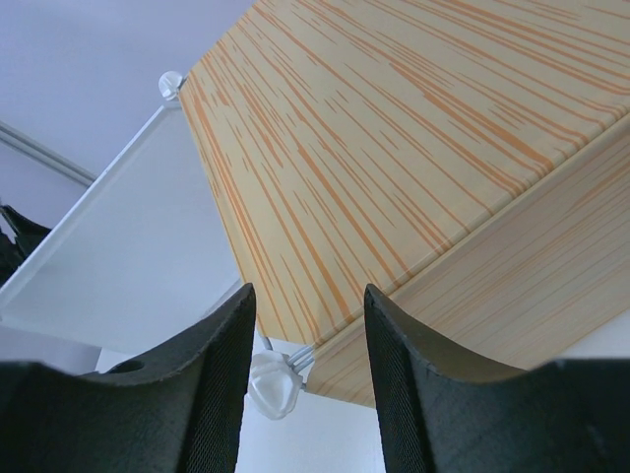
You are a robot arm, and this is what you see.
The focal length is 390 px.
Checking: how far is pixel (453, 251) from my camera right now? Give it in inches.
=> 7.3 inches
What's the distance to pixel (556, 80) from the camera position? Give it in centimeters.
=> 19.1 centimeters
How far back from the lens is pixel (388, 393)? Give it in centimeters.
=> 9.9 centimeters
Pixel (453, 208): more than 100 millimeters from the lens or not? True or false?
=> True
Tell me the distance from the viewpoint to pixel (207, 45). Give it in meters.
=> 0.620 meters
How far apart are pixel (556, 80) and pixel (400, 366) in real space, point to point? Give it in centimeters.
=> 18.2 centimeters
